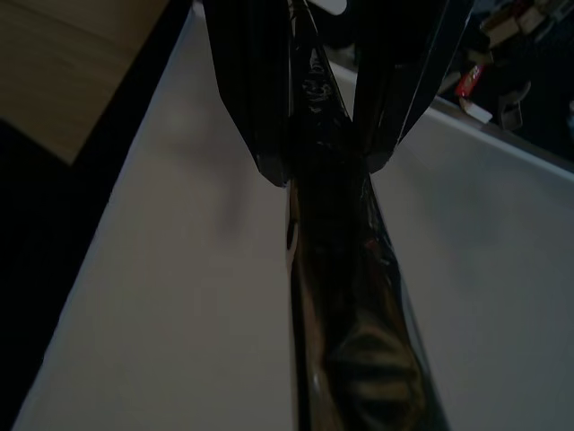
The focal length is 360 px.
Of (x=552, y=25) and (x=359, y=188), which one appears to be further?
(x=552, y=25)

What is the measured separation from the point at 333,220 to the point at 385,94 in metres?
0.028

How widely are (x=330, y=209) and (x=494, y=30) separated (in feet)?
2.467

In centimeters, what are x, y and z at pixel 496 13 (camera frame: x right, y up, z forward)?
(37.5, 36.5, 62.5)

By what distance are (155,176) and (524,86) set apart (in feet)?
2.530

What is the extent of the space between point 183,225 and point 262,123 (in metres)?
0.238

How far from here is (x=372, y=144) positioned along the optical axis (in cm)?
8.5

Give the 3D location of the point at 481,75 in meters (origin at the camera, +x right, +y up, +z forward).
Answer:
(0.395, 0.290, 0.711)

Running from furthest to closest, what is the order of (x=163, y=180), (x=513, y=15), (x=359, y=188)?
(x=513, y=15) → (x=163, y=180) → (x=359, y=188)

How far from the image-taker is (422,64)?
0.065 meters

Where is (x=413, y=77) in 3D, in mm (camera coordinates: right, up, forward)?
(25, 27, 68)

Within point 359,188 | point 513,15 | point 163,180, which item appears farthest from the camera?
point 513,15

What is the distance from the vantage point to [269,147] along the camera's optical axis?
84mm

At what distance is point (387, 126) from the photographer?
8.1 centimetres

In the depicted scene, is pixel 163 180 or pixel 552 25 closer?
pixel 163 180

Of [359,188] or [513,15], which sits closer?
[359,188]

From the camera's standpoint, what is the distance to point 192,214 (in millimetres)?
311

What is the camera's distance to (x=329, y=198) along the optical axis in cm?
7.3

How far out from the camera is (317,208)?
0.237 ft

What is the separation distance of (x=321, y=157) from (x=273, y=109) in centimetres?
1.5

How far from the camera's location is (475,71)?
70.1 centimetres

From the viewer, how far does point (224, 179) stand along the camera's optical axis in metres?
0.345

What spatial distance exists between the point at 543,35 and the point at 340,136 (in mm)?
795
